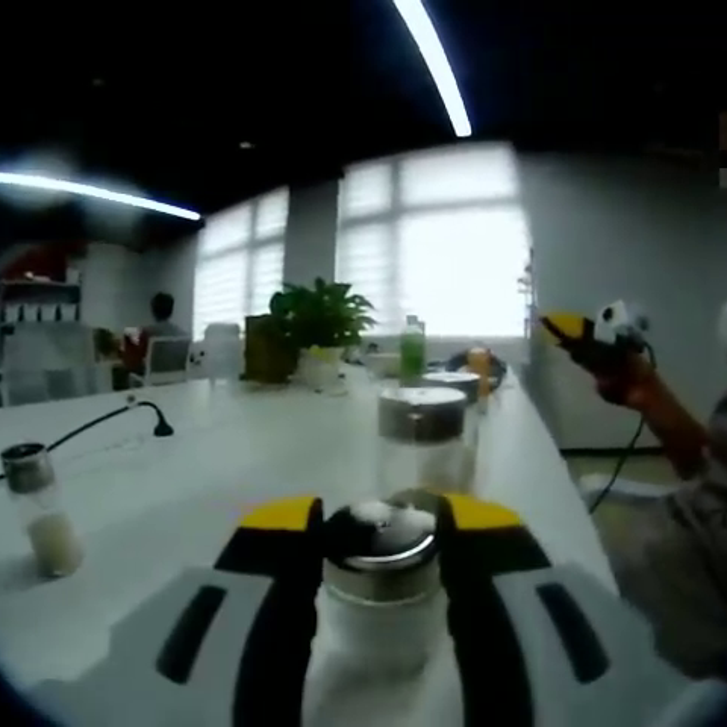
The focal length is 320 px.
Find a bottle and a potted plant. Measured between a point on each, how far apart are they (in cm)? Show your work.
Bottle: at (412, 336), depth ≈ 75.5 cm
Potted plant: at (321, 318), depth ≈ 100.5 cm
Difference in the image plane ≈ 27.9 cm
Depth difference = 100.5 − 75.5 = 25.0 cm
Distance = √(difference in the image plane² + depth difference²) = √(27.9² + 25.0²) = 37.5 cm
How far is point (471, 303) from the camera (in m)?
2.423
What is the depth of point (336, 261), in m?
2.901
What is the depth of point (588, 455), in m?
2.078
